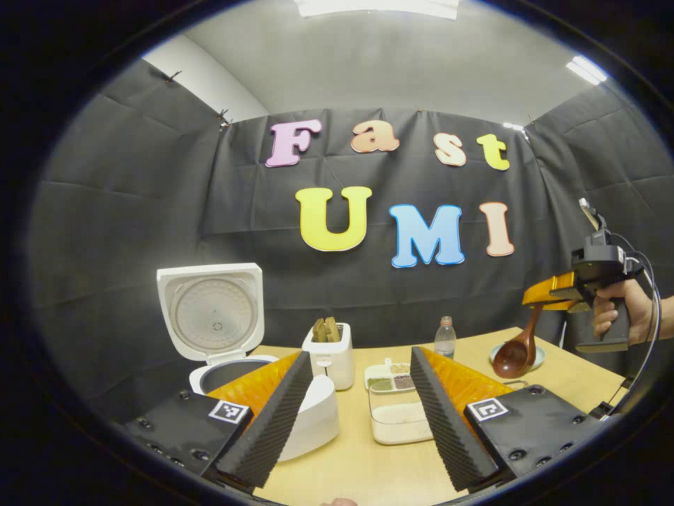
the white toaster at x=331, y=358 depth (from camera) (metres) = 0.552
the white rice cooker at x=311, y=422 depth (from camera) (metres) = 0.261
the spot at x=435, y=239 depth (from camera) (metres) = 0.929
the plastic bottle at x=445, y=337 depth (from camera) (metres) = 0.546
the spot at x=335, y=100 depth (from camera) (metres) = 1.991
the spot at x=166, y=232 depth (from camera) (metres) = 0.788
